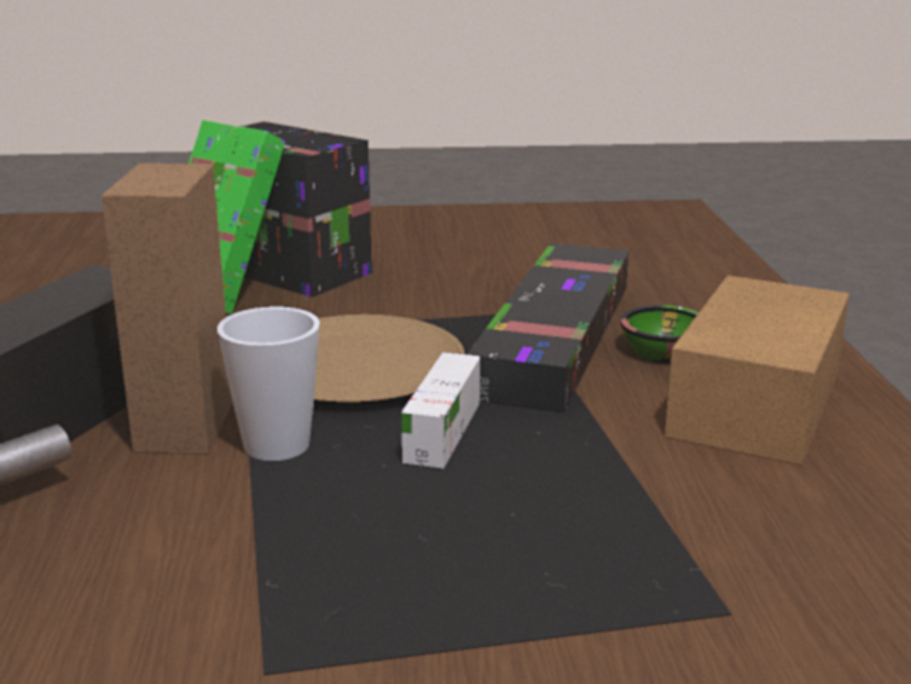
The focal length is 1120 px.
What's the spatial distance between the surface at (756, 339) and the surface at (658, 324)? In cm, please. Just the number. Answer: 15.5
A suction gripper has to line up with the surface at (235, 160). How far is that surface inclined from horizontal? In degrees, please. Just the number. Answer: 61
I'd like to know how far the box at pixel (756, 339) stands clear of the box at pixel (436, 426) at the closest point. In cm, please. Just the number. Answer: 12.1
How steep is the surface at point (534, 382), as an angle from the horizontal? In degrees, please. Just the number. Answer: 90
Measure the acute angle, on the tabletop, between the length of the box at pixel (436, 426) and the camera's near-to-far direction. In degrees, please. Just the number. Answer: 15
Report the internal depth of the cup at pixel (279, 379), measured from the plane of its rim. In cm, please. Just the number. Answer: 7.5
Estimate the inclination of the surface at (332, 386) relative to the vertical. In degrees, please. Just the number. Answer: 90
